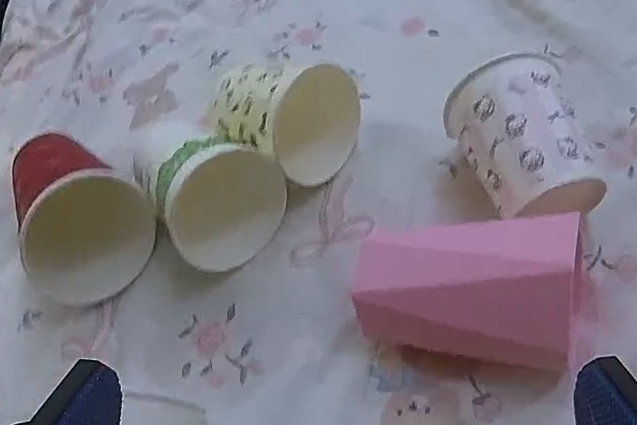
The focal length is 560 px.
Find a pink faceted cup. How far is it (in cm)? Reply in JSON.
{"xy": [475, 292], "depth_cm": 21.4}
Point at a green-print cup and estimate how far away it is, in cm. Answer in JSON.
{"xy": [217, 207], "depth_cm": 29.4}
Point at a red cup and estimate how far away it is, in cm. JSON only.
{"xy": [78, 225], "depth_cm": 30.2}
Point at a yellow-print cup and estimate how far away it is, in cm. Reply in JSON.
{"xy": [303, 121], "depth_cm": 30.8}
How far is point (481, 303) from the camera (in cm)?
21.3
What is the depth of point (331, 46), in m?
0.40
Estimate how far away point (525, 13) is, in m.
0.35
